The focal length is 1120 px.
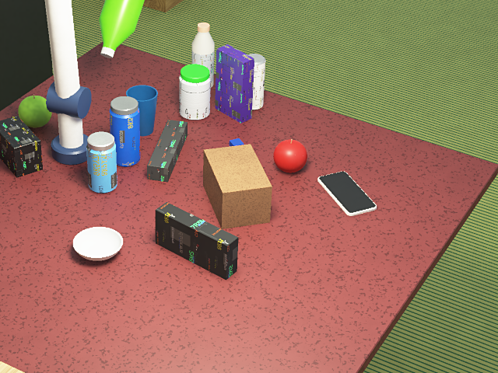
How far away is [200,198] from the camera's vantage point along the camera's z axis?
2452 millimetres

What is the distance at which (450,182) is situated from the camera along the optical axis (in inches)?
100.07

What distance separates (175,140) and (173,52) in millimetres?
2026

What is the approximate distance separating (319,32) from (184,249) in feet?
8.61

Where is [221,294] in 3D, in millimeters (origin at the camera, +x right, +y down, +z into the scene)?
(-54, 213, 2194)

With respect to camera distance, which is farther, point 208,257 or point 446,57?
point 446,57

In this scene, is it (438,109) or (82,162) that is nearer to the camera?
(82,162)

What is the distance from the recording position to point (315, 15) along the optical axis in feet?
15.93

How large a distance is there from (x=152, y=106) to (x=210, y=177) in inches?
11.54

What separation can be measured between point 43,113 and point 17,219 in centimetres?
34.9

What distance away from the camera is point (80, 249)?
89.67 inches

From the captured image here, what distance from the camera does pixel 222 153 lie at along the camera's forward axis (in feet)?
7.96

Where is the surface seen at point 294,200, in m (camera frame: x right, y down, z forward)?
(0.100, 0.030, 2.461)

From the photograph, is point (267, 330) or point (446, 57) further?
point (446, 57)

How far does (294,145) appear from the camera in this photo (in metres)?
2.51

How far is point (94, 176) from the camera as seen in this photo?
242.3 cm

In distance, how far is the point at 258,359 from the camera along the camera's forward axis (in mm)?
2053
